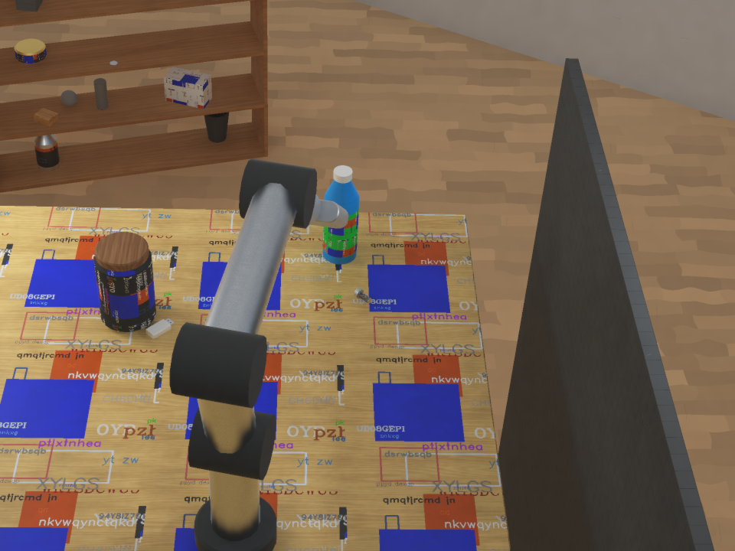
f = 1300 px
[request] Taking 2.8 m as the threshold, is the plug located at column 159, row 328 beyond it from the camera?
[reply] no
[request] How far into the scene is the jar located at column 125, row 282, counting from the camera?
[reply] Estimated at 1.94 m.
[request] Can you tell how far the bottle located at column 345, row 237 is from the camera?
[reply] Its depth is about 2.13 m.
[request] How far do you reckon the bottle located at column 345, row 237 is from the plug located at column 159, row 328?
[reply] I'd say 0.34 m.
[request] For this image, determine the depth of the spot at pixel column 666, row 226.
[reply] Somewhere near 3.80 m.
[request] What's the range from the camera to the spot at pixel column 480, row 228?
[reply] That's 3.75 m.
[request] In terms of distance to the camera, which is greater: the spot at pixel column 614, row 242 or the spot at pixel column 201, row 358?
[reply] The more distant is the spot at pixel column 614, row 242.
